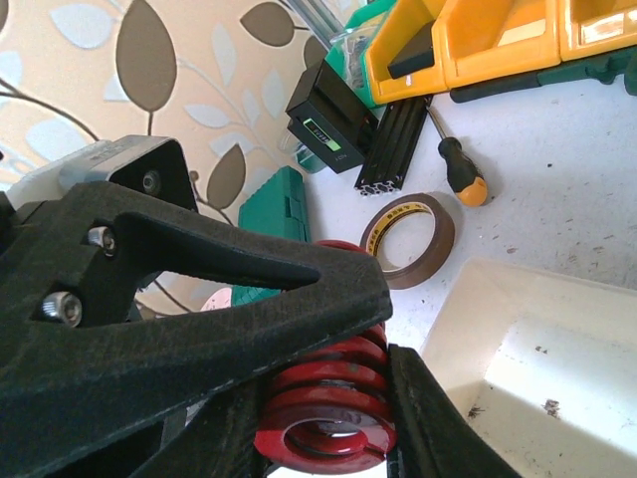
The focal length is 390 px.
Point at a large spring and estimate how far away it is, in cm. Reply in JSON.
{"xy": [332, 438], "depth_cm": 9.1}
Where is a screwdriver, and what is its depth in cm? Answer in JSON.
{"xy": [465, 178], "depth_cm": 34.8}
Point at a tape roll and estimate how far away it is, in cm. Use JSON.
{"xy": [403, 278], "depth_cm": 35.5}
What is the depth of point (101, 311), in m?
0.085
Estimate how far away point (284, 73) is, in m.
0.666
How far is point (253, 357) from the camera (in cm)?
7.3
